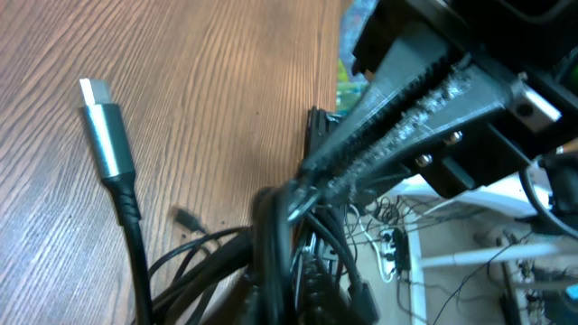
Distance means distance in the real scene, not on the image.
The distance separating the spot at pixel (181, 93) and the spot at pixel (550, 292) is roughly 263.2 centimeters.
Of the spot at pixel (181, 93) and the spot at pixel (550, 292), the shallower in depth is the spot at pixel (181, 93).
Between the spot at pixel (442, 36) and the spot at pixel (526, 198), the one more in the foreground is the spot at pixel (442, 36).
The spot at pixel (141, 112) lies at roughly 38.4 centimeters from the camera.
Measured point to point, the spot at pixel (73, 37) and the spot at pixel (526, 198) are 59.6 centimeters apart.
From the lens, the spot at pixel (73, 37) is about 37.8 centimeters away.
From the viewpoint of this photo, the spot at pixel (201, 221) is 37.1 centimeters away.
